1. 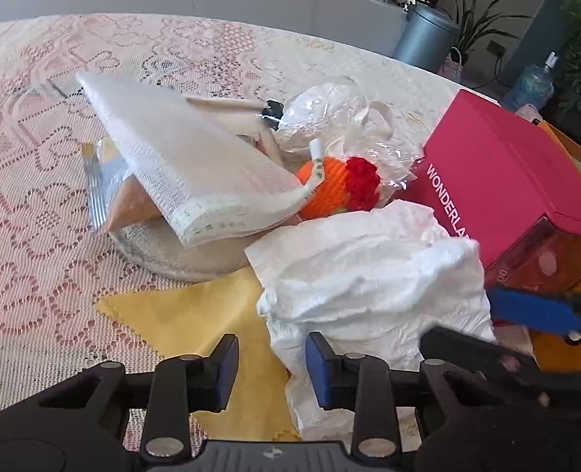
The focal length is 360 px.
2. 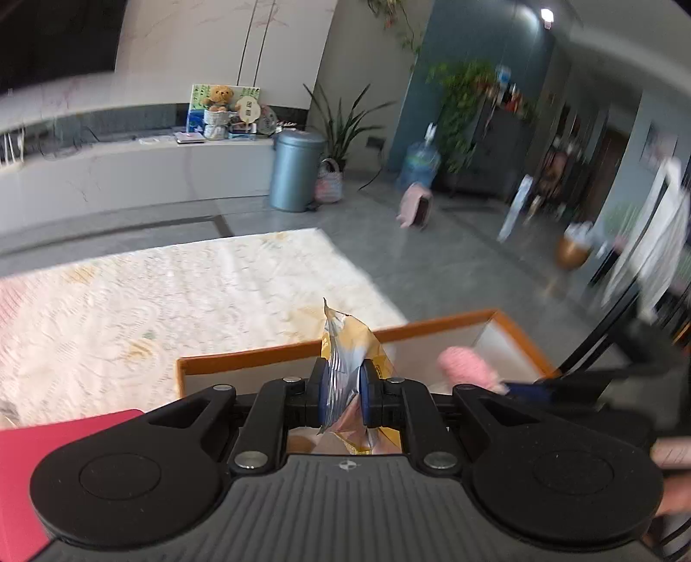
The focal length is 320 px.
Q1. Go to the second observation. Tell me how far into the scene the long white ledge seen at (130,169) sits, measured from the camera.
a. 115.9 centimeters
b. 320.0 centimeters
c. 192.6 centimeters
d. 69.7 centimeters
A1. a. 115.9 centimeters

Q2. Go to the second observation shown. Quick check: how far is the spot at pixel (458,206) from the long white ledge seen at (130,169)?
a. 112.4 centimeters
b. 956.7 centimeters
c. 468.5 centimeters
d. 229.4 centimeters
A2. d. 229.4 centimeters

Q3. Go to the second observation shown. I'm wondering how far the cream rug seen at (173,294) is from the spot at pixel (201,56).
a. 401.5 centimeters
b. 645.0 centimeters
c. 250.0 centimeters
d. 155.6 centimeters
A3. d. 155.6 centimeters

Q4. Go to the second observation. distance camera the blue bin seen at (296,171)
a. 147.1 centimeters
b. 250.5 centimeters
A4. a. 147.1 centimeters

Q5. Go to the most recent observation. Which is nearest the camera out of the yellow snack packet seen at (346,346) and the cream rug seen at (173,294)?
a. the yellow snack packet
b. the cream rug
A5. a. the yellow snack packet

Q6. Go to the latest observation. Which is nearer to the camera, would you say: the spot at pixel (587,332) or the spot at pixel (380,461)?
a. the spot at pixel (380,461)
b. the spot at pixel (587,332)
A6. a. the spot at pixel (380,461)

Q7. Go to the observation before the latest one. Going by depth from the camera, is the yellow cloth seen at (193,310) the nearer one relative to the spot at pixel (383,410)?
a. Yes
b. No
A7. b. No

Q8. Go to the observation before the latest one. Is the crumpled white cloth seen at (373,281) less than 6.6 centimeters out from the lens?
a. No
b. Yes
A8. a. No

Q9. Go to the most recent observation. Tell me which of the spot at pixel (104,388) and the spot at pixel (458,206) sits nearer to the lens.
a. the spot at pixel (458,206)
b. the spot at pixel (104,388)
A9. b. the spot at pixel (104,388)

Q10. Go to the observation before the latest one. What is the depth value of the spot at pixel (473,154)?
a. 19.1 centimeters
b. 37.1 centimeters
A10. a. 19.1 centimeters

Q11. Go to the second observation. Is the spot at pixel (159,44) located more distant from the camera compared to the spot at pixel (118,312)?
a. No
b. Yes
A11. b. Yes

